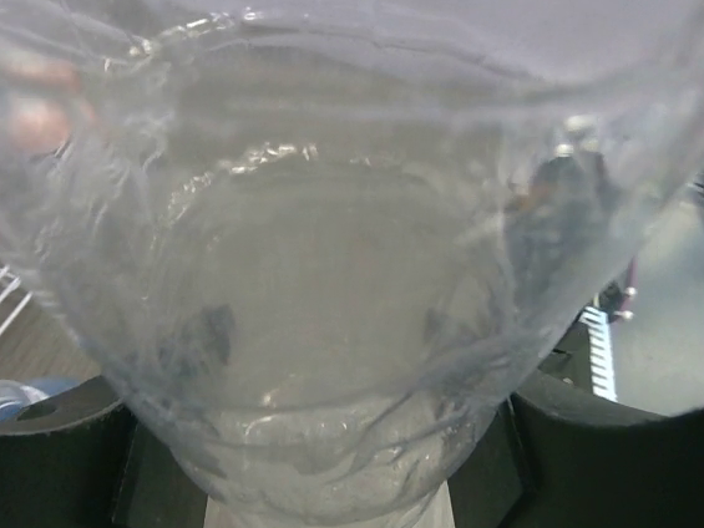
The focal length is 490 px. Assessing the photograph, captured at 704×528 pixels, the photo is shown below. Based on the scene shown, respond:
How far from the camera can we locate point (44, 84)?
0.700ft

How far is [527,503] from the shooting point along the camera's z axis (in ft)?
0.25

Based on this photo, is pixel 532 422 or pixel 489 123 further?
pixel 489 123

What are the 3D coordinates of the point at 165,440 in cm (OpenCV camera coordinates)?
(-3.5, 3.3, 9.0)

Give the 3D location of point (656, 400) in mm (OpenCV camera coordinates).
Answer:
(296, 133, 479)

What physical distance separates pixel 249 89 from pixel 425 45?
0.10 meters

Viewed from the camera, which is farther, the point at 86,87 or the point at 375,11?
the point at 375,11

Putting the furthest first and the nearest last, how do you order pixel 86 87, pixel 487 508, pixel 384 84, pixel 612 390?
pixel 612 390 > pixel 384 84 > pixel 86 87 > pixel 487 508

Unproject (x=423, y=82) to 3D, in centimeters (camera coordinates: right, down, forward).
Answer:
(3.6, -9.3, 25.0)

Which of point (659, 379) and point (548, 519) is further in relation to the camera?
point (659, 379)

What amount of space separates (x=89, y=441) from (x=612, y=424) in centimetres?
6.7

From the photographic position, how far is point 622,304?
1.767ft

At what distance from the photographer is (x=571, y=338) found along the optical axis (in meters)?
0.50

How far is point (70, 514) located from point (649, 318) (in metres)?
0.60

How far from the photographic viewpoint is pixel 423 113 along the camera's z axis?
246 millimetres

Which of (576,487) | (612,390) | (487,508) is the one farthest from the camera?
(612,390)

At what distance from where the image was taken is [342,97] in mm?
234

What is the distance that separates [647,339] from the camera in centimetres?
52.3

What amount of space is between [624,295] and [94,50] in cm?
55.0

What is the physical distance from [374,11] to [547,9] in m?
0.10

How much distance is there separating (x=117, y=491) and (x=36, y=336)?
36.7 cm

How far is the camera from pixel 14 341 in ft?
1.20

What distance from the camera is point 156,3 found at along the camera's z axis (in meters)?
0.23
